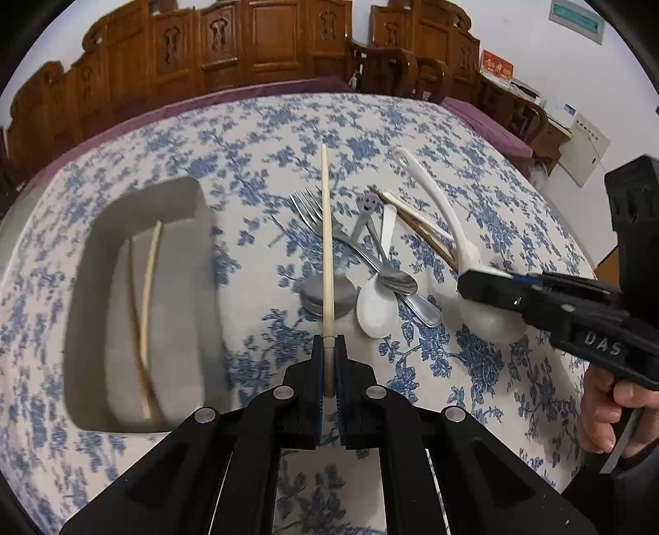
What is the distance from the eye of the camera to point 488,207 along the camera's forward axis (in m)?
0.294

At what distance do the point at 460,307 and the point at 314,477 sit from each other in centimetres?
15.0

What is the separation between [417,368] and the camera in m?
0.175

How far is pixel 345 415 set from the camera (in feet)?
0.237

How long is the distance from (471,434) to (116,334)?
251mm

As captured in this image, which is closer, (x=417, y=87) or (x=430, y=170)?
(x=430, y=170)

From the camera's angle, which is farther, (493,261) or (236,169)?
(236,169)

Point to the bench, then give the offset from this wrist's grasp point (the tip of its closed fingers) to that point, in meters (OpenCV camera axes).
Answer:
(489, 127), offset (0.671, -0.673, 0.631)

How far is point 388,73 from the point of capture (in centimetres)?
61.0

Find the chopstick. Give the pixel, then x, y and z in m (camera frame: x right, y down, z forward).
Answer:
(328, 243), at (-0.001, -0.022, 0.151)

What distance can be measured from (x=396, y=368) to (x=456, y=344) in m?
0.058

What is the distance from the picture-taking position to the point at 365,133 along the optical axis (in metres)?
0.365

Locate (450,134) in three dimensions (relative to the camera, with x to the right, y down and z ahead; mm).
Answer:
(253, -303, 421)

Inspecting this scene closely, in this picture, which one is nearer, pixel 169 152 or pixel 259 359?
pixel 259 359

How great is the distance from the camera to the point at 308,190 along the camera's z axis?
26.9cm

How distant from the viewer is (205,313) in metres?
0.149

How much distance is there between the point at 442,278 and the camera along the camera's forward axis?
0.221 m

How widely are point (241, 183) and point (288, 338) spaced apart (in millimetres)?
193

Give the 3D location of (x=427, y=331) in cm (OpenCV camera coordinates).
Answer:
(7.9, 4.2, 19.2)
